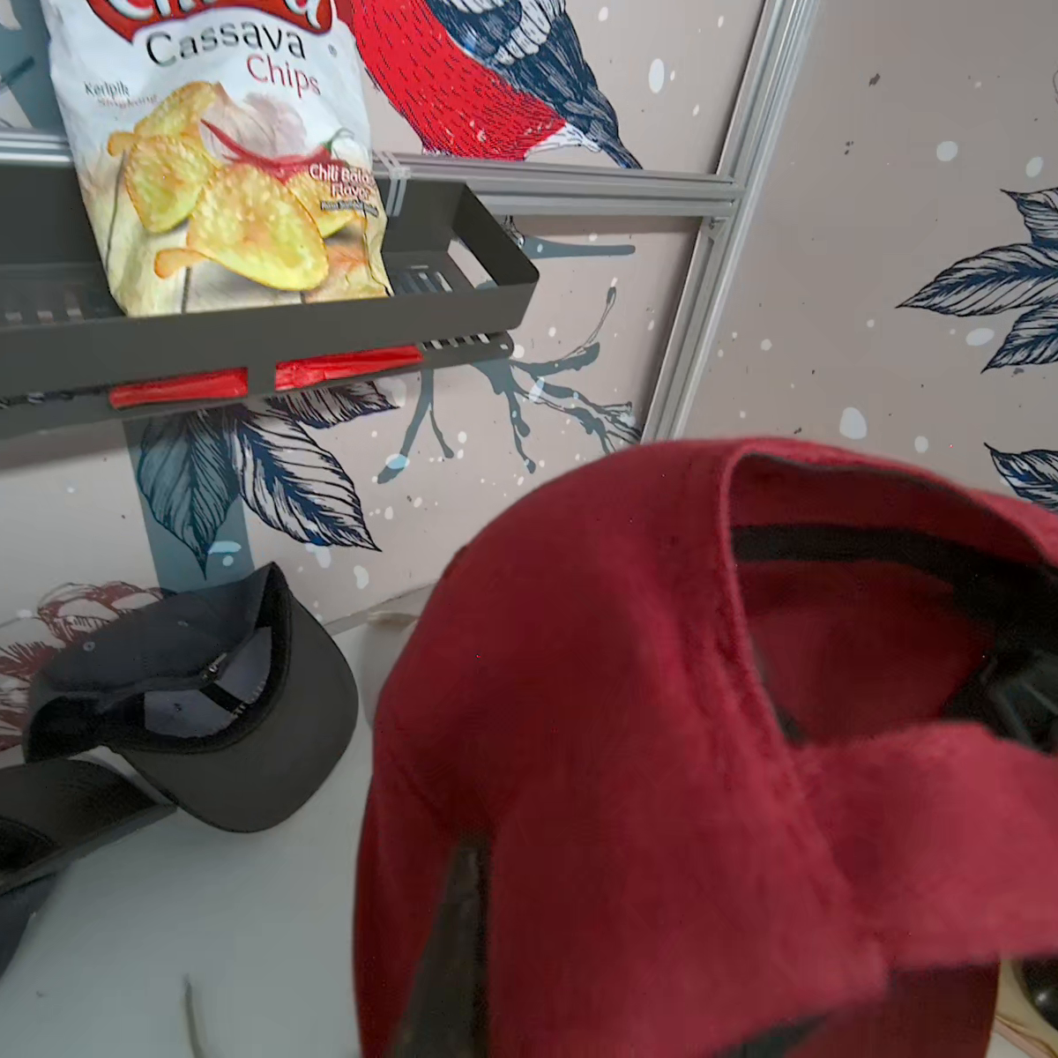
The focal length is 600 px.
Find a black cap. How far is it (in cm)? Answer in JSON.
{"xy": [197, 659], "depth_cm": 52.3}
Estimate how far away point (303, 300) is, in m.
0.331
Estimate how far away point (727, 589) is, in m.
0.080
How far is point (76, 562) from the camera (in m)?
0.499
